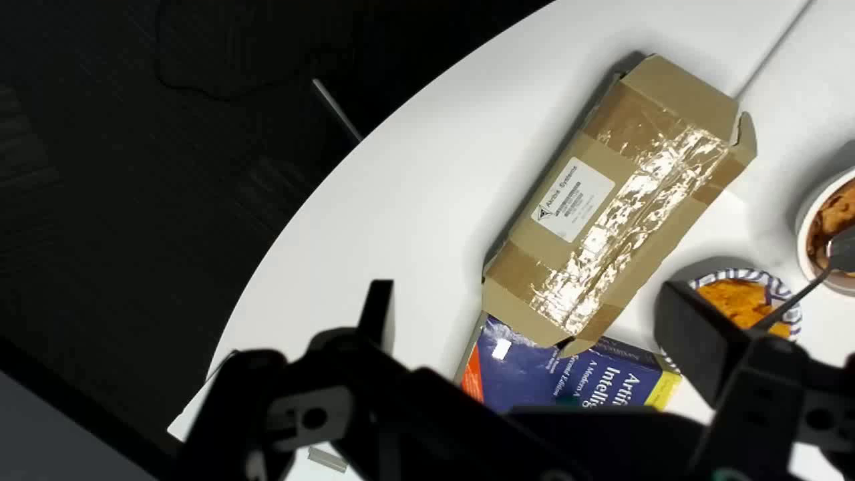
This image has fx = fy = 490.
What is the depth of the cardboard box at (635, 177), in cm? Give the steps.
Physical size ≈ 31.2 cm
Endpoints: (509, 325), (712, 87)
Size in the image = √((712 - 509)² + (325 - 87)²) = 313 px
Depth = focal length · physical size / size in the image = 490 · 31.2 / 313 = 48.8 cm
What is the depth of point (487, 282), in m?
0.550
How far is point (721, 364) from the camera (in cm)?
12.7
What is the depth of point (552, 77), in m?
0.512
